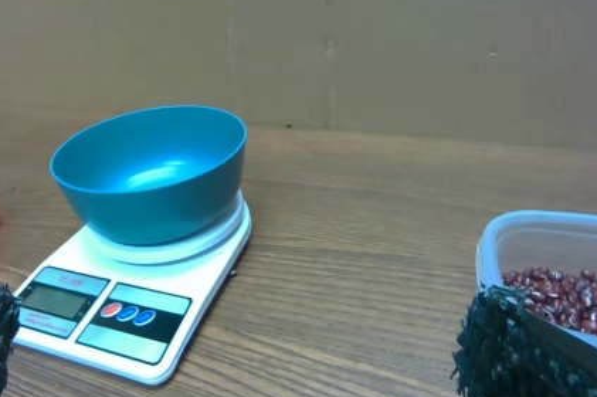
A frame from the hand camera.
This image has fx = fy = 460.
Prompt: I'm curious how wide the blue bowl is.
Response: 5.4 inches

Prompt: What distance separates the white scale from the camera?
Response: 13.6 inches

